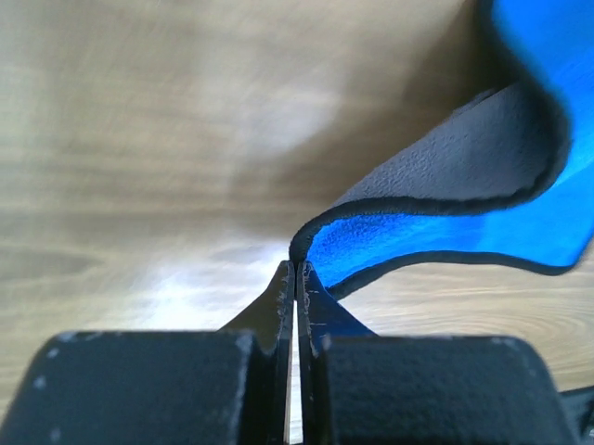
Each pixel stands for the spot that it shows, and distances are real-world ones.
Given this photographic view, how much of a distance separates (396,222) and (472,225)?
73 millimetres

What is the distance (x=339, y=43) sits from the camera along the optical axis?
0.170m

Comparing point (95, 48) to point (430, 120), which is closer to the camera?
point (95, 48)

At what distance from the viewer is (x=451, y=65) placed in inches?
7.66

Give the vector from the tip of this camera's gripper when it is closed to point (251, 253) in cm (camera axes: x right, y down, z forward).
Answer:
(-2.3, 0.0, 3.6)

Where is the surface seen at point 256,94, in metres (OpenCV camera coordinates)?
(-0.019, -0.056, 0.163)

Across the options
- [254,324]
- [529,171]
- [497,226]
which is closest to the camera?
[254,324]

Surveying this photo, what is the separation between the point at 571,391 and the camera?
0.357 meters

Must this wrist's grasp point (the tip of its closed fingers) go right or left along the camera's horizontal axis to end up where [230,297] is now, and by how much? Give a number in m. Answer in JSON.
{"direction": "left", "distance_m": 0.034}

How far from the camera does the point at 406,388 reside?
0.031 meters

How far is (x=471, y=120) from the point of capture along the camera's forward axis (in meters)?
0.175

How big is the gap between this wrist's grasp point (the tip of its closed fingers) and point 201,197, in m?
0.055

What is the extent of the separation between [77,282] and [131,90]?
8.7cm

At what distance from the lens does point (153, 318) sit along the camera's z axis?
177 mm

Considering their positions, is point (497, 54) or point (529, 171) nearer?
point (529, 171)

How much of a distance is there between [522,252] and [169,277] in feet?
0.769

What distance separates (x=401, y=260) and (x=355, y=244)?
53 millimetres

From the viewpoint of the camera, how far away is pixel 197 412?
0.097 feet

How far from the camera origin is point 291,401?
0.235ft

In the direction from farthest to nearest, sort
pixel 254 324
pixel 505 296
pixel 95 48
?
pixel 505 296 → pixel 95 48 → pixel 254 324

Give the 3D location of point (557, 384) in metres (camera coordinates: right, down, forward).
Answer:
(0.249, 0.161, 0.344)

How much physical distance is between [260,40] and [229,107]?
31 millimetres

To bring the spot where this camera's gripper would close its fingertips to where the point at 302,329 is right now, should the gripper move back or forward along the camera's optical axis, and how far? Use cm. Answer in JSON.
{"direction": "back", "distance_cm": 7.1}

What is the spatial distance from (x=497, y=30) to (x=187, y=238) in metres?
0.187

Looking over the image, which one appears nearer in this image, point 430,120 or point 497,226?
point 430,120

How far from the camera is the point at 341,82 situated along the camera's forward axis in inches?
6.92

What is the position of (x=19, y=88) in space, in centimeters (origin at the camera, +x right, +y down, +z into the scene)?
(-10.3, -4.8, 13.2)
